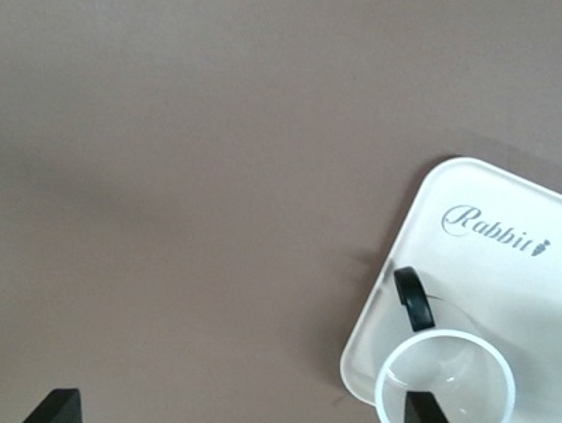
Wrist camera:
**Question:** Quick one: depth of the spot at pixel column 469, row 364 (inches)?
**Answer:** 18.0 in.

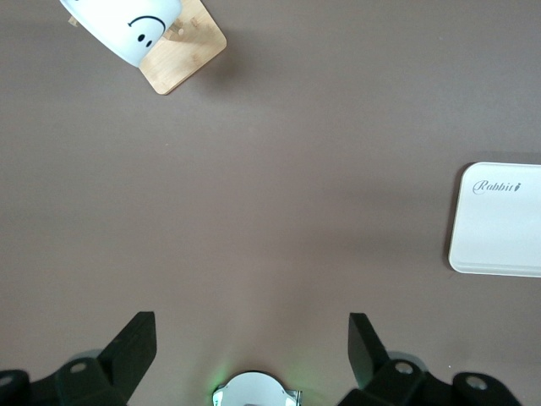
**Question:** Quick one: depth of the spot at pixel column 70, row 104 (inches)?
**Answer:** 24.6 in.

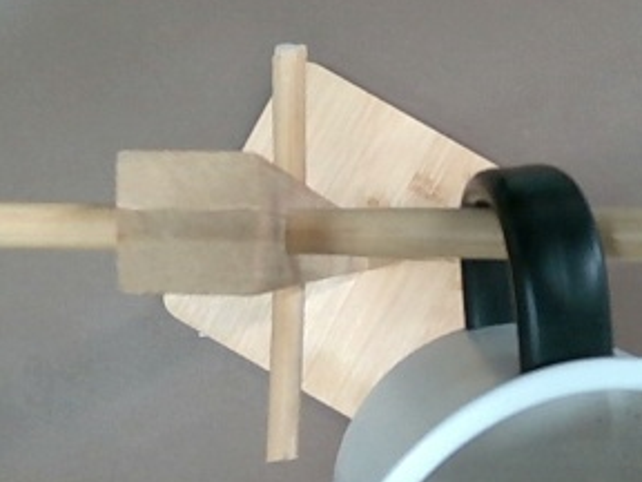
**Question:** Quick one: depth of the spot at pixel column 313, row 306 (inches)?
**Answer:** 18.9 in.

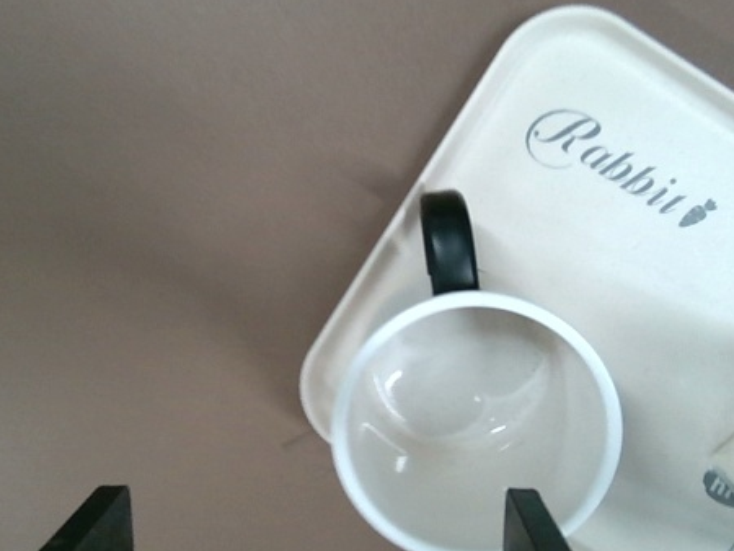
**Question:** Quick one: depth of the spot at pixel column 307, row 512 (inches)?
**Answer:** 12.3 in.

